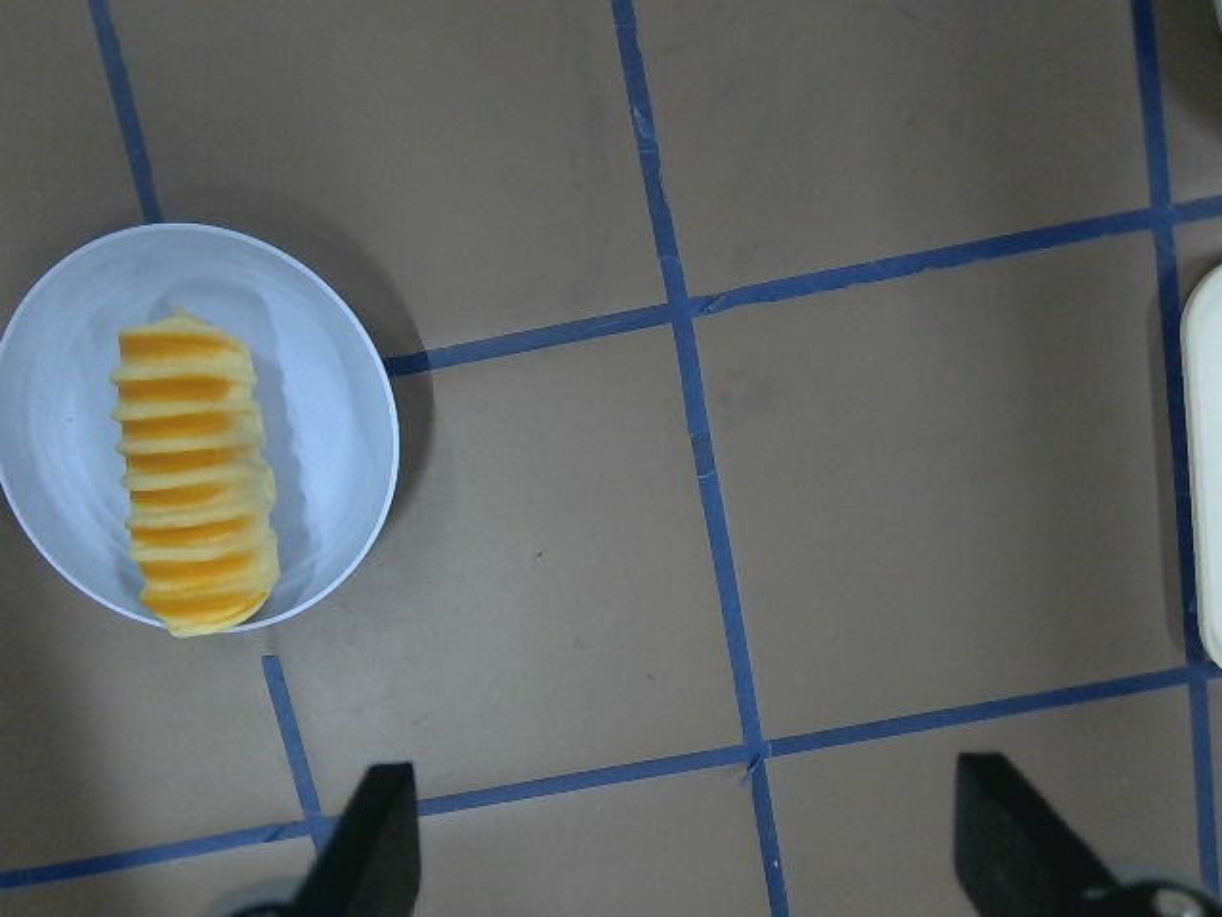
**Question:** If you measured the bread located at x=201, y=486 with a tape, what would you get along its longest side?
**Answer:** 15.2 cm

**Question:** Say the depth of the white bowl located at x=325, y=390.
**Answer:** 44.9 cm

